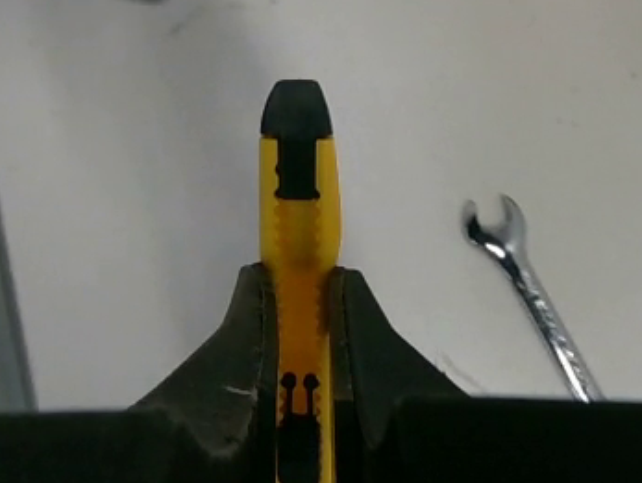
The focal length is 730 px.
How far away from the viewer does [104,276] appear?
365 millimetres

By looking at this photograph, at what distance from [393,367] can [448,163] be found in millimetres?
280

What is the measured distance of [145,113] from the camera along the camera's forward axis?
14.97 inches

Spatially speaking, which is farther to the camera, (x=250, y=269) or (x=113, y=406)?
(x=113, y=406)

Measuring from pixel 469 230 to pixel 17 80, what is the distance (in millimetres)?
254

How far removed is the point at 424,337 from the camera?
1.142 feet

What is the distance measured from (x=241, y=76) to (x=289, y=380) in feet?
0.903

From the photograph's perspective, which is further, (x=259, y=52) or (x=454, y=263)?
(x=259, y=52)

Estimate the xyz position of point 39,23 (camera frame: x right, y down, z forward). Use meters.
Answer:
(-0.158, -0.122, 0.396)

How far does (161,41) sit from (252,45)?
0.050 metres

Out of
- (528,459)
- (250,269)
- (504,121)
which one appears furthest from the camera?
(504,121)

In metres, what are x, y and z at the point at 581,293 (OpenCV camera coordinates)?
(0.123, 0.024, 0.347)

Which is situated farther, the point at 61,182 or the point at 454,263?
the point at 61,182

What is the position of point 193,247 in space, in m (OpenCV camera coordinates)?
(-0.064, 0.002, 0.365)

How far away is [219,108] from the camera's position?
1.239 ft

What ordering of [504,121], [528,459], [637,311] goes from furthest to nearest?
[504,121]
[637,311]
[528,459]

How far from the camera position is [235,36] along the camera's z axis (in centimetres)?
38.5

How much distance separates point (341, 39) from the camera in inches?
14.97

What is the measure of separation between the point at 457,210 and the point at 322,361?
23.7 centimetres

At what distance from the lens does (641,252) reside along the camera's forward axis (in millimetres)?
348

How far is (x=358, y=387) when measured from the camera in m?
0.088

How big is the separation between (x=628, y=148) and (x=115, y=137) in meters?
0.262

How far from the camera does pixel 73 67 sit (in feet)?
1.275
